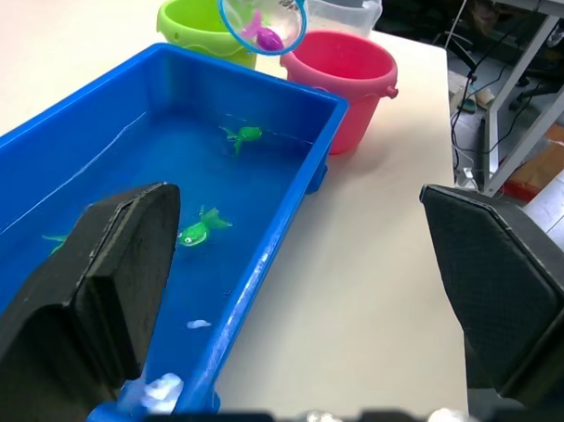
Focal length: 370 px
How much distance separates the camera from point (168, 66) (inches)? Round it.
13 inches
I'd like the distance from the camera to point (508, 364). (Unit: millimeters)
66 millimeters
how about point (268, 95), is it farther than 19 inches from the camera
No
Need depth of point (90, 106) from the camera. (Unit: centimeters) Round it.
25 centimeters
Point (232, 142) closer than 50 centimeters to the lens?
Yes
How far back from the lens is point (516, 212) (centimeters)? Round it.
7 centimeters
